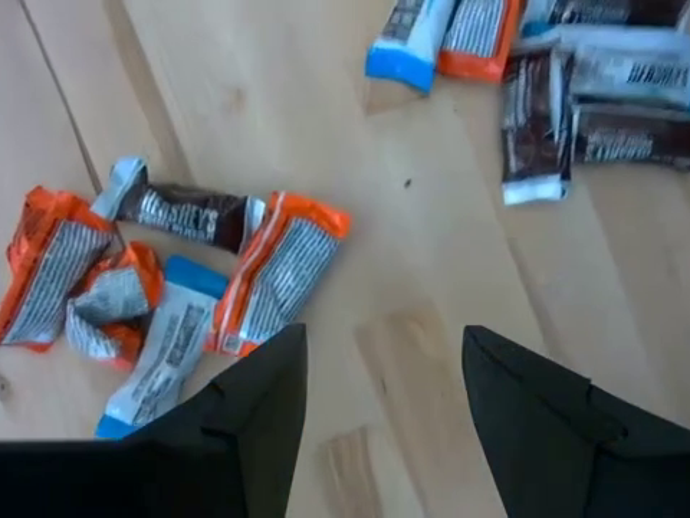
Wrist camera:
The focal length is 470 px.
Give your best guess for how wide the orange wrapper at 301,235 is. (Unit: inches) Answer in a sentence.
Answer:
To grasp the orange wrapper at 301,235, the gripper must open about 1.4in.
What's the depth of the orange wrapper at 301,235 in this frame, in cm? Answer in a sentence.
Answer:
Along the camera's viewing axis, the orange wrapper at 301,235 is 21.1cm out.
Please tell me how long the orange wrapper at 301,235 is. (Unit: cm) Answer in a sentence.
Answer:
Judging from the image, the orange wrapper at 301,235 is about 8.1cm long.
